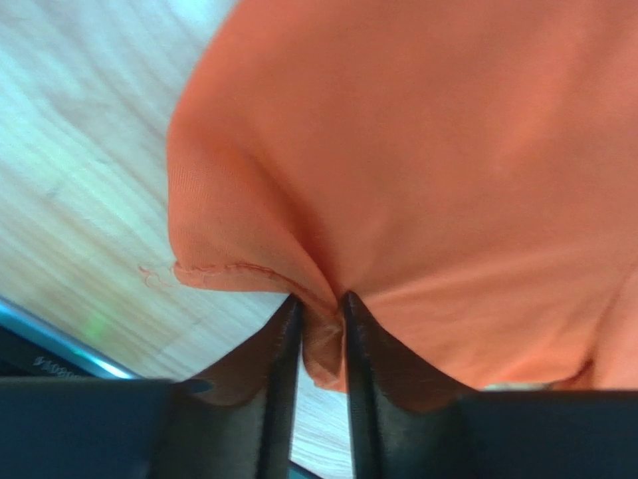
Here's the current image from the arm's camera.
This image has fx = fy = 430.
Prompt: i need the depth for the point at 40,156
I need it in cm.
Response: 11.4cm

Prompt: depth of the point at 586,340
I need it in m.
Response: 0.167m

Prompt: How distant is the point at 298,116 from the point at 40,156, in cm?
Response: 6.9cm

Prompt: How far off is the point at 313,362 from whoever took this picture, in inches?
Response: 6.6in

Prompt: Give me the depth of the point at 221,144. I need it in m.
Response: 0.110m

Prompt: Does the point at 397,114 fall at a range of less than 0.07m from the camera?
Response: no

